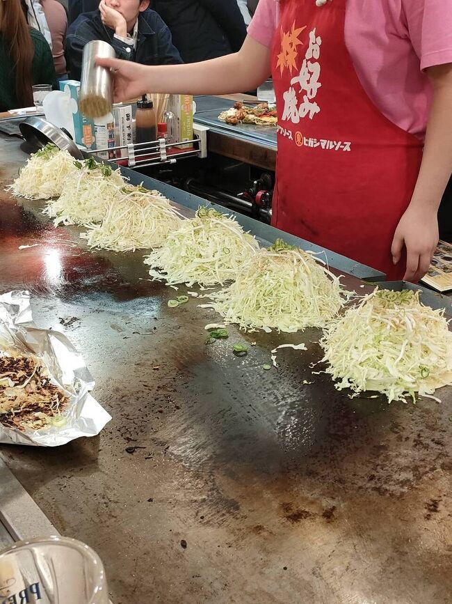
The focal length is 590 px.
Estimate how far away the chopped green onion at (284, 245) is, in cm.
225.0
